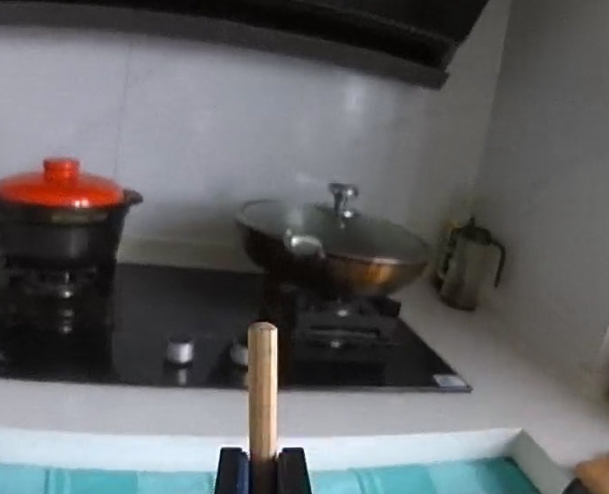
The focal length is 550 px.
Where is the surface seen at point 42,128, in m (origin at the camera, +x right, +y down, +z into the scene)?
(-0.483, -0.237, 0.942)

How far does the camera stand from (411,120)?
1.160 metres

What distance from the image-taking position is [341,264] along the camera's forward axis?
746mm

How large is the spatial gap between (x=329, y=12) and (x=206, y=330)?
23.08 inches

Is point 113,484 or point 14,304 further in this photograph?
point 14,304

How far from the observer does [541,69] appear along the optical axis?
41.12 inches

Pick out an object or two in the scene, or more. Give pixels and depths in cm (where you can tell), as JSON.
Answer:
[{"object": "single wooden chopstick", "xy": [261, 393]}, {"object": "glass lid", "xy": [332, 247]}, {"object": "red lid", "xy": [60, 188], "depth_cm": 69.5}]

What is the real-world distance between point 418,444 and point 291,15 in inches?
28.91

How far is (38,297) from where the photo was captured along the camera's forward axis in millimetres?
698

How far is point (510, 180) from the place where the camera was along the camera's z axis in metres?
1.125

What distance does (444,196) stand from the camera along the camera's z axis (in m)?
1.230

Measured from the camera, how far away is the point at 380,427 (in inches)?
25.14

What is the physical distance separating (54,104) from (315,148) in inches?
20.46

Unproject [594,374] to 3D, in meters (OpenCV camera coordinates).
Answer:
(0.508, 0.204, 0.849)

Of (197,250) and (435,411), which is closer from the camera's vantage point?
(435,411)

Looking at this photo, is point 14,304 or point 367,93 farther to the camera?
point 367,93

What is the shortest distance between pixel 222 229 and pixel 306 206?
27.0cm

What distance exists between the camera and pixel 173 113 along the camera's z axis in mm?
1014
